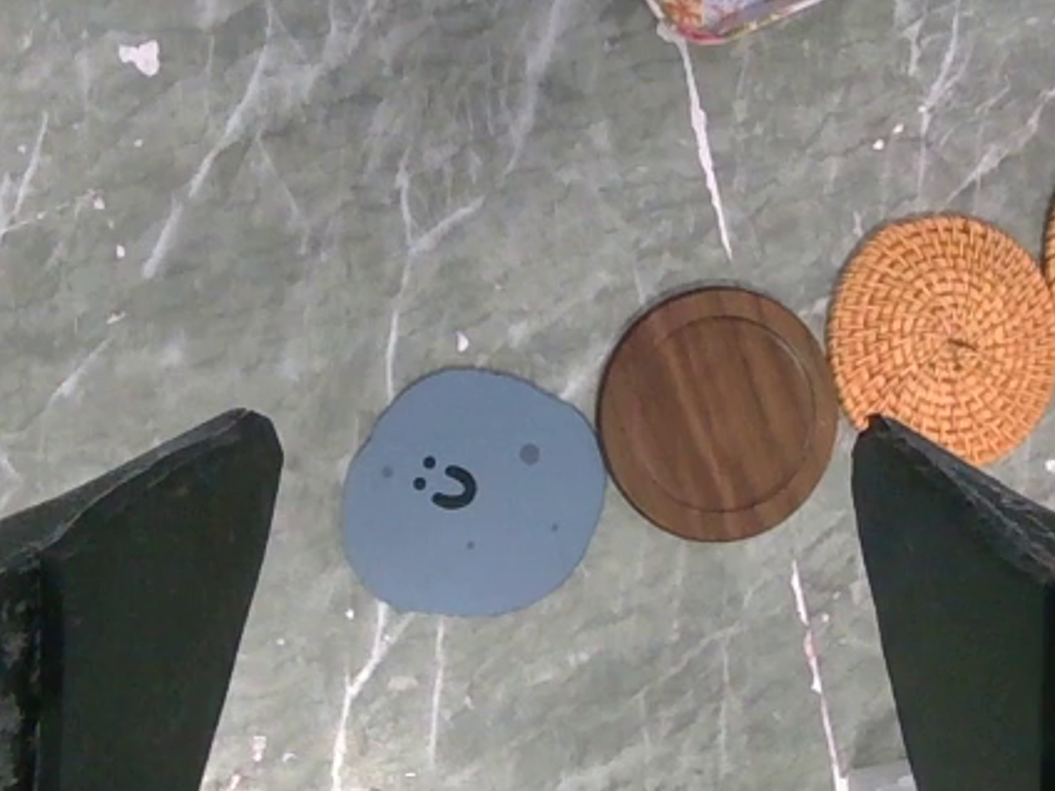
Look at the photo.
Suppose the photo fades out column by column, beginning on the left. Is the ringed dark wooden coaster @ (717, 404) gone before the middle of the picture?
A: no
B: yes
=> A
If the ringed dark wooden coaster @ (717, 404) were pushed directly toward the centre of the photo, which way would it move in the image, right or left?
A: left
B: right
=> A
